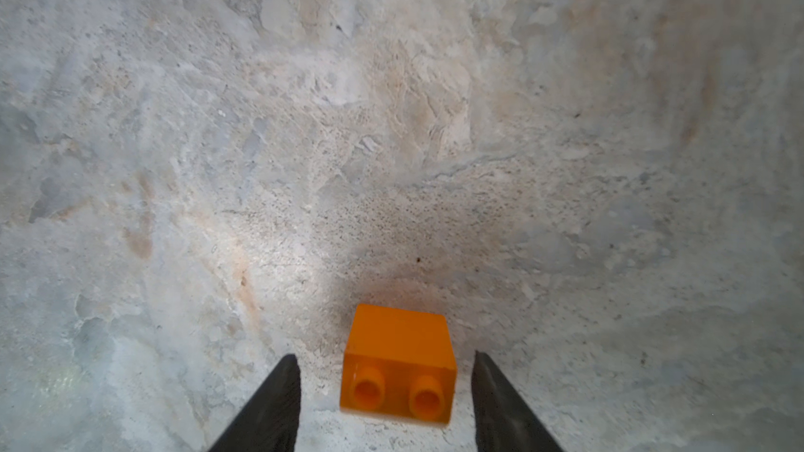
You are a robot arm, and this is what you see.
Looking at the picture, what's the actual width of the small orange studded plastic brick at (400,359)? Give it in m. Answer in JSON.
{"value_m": 0.031}
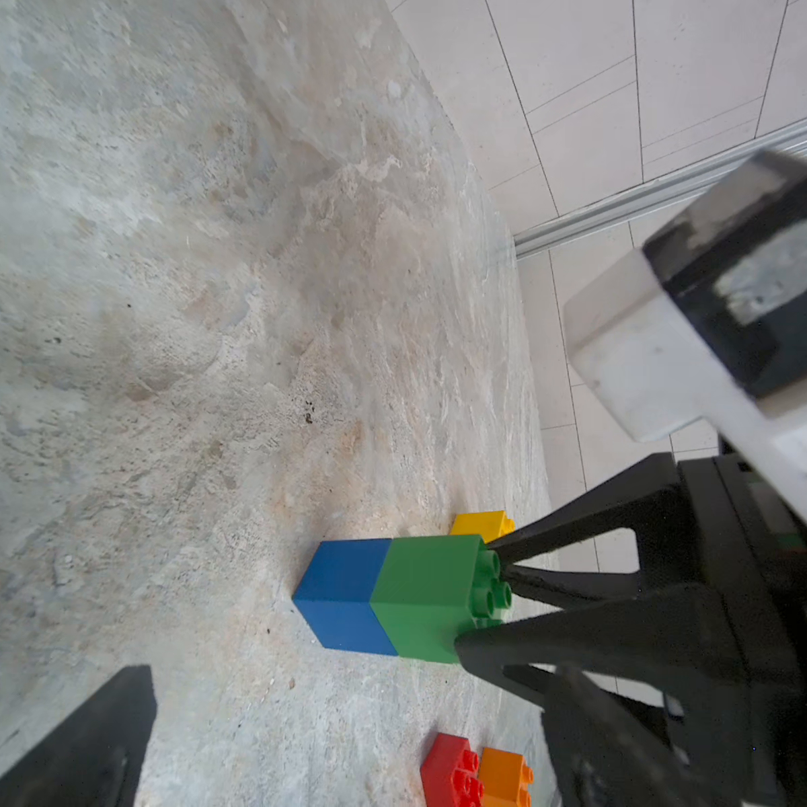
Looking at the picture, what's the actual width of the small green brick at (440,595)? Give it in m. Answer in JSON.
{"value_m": 0.052}
